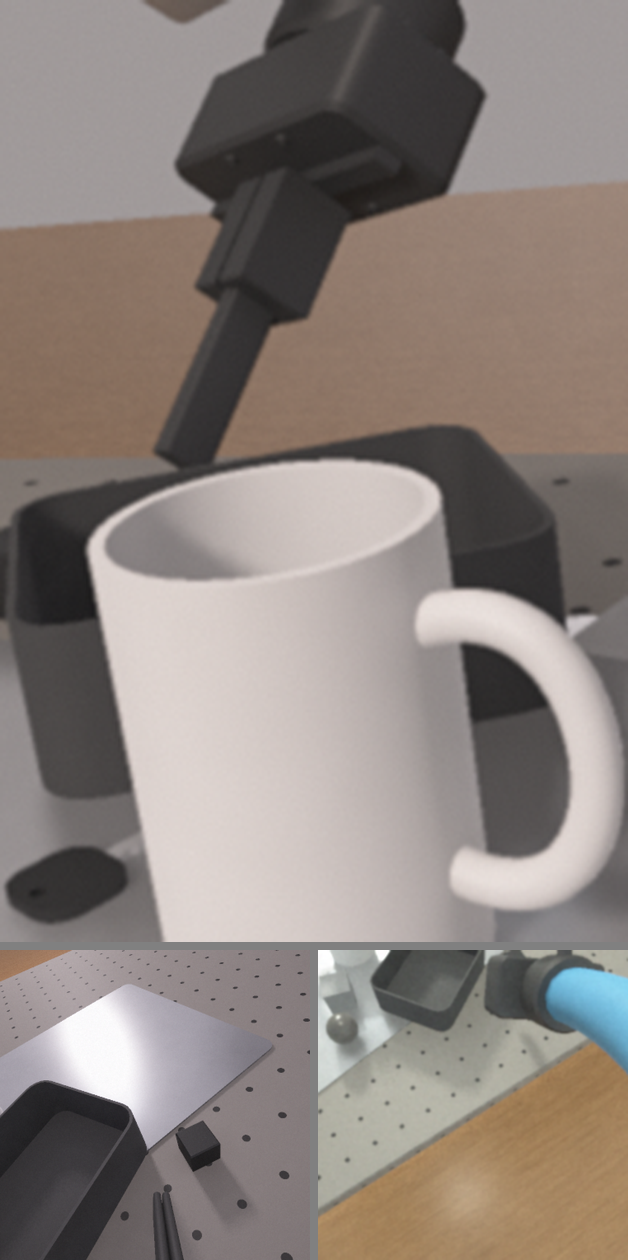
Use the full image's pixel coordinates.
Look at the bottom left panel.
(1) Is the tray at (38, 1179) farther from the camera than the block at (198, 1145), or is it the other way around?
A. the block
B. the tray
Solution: B.
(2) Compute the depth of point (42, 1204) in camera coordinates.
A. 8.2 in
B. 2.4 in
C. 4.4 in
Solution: A.
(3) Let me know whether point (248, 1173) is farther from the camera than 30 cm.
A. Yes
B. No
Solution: B.
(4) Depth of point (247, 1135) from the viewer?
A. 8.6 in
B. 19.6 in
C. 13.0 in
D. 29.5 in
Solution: A.
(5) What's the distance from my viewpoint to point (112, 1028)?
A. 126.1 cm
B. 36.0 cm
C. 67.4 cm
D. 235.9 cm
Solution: B.
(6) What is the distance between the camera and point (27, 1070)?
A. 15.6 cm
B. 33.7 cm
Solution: B.
